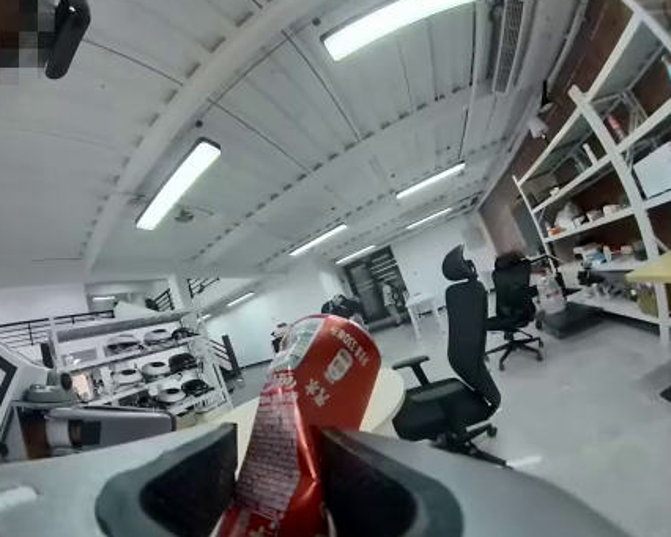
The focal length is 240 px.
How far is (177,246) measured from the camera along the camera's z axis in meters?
3.019

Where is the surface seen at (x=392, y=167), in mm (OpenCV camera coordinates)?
(903, -1538, 3655)

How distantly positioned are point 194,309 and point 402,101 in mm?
3616

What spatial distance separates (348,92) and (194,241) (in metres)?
2.778

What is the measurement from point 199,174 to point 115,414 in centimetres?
191.7

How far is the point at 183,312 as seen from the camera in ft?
8.901

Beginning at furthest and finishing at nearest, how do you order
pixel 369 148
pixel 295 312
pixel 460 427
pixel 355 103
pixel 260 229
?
pixel 295 312, pixel 260 229, pixel 369 148, pixel 355 103, pixel 460 427

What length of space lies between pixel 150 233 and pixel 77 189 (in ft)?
3.898

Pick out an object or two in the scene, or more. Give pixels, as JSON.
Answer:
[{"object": "can", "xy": [296, 451]}]

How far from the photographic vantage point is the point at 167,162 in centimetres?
170.4

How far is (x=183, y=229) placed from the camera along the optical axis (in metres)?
2.726

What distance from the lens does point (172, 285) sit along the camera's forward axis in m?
3.150

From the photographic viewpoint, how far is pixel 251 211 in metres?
3.173

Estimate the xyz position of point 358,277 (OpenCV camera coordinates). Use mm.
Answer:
(514, 206, 5411)

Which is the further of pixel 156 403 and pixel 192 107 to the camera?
pixel 156 403

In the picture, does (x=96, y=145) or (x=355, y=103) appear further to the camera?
(x=355, y=103)

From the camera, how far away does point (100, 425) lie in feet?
0.293

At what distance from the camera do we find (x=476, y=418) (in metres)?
0.904
